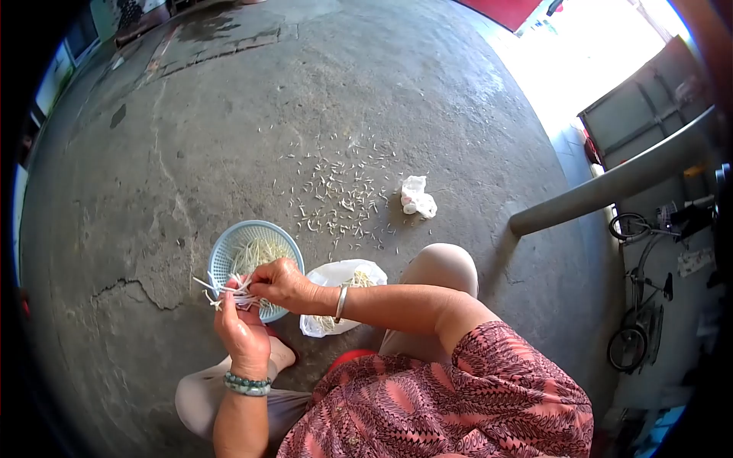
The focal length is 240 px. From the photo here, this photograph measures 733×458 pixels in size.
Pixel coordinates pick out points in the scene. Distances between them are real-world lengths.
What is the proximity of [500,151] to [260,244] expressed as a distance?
1.280 m

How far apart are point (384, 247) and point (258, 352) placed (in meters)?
0.587

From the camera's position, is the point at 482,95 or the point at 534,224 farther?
the point at 482,95

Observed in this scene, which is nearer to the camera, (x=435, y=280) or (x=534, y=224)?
(x=435, y=280)

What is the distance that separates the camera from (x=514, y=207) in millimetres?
1061

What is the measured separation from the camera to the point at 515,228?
98.2cm

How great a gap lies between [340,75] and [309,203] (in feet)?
2.338

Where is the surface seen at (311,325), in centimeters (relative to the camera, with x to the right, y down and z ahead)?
(-15.9, 25.6, 54.2)

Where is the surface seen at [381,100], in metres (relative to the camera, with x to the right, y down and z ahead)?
(0.036, -0.596, 1.015)

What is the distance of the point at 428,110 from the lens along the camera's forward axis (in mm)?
1076

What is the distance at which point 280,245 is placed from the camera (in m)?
0.685

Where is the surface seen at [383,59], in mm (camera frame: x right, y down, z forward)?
(55, -962, 1124)

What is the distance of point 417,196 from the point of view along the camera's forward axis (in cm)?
84.7

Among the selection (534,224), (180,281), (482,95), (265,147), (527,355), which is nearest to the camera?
(527,355)

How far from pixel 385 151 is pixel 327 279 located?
0.565m

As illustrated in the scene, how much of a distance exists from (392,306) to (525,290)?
1003 millimetres

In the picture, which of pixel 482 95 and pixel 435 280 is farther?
pixel 482 95

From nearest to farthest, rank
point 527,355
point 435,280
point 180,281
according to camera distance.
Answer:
point 527,355 → point 435,280 → point 180,281

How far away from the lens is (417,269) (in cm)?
41.5

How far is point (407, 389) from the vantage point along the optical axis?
0.744 ft

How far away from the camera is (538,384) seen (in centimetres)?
14.1

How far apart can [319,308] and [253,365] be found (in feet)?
0.429

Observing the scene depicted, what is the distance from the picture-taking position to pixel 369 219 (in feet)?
2.695
